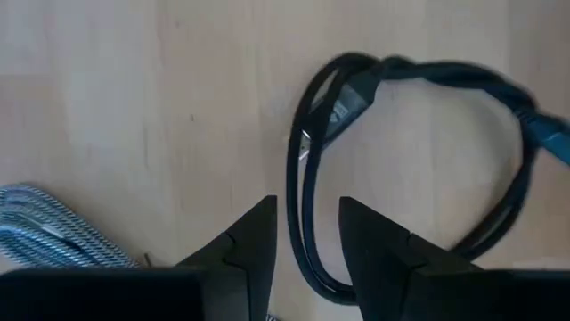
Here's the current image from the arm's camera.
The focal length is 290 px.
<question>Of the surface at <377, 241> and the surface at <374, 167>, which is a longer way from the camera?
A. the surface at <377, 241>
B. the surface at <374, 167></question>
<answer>B.</answer>
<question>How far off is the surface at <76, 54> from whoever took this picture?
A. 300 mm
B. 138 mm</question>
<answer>B.</answer>
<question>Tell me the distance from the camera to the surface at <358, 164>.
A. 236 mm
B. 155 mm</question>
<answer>B.</answer>
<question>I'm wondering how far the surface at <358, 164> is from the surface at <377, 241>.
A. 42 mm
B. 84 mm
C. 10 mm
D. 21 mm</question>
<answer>B.</answer>
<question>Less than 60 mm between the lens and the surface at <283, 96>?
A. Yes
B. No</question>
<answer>B.</answer>
